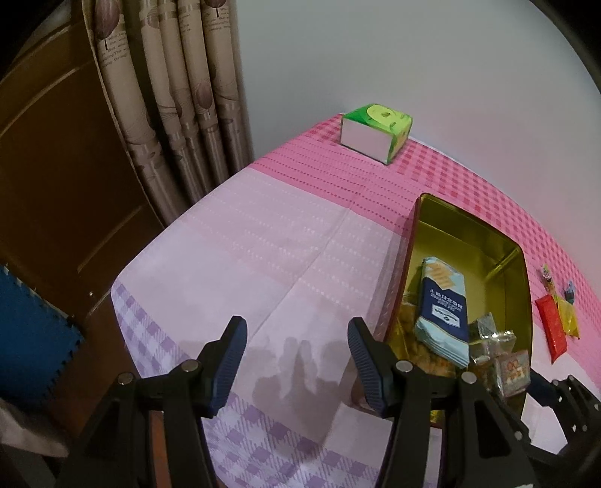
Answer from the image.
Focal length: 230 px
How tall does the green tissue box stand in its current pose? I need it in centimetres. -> 6.5 cm
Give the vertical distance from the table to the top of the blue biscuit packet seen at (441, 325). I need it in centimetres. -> 5.2 cm
